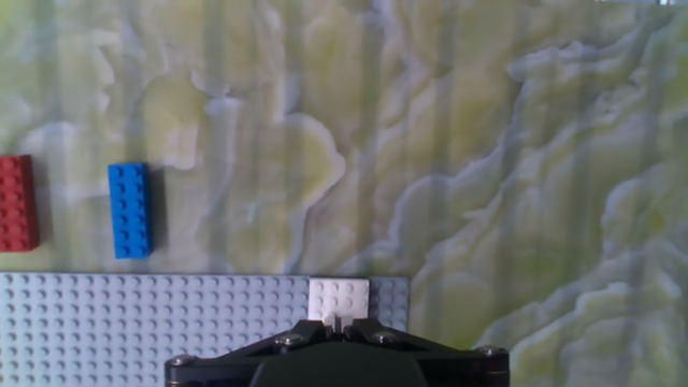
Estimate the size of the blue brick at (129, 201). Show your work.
Real span ≈ 4.7 cm
Edge pixels: (127, 163), (134, 257)
Apparent span = √((134 - 127)² + (257 - 163)²) = 94 px
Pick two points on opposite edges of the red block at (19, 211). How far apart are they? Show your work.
Real span ≈ 4.6 cm
Edge pixels: (19, 156), (19, 251)
Apparent span = 251 - 156 = 95 px
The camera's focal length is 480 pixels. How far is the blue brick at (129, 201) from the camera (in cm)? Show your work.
Depth = focal length × real span / apparent span = 480 × 4.7 / 94 = 24.0 cm
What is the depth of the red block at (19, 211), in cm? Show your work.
Depth = focal length × real span / apparent span = 480 × 4.6 / 95 = 23.2 cm
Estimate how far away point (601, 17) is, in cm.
26.0
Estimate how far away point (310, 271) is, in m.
0.27
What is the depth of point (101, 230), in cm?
25.2
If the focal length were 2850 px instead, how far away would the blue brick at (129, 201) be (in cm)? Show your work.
Depth = focal length × real span / apparent span = 2850 × 4.7 / 94 = 142.5 cm
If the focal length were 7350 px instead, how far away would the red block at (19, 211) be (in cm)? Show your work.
Depth = focal length × real span / apparent span = 7350 × 4.6 / 95 = 355.9 cm
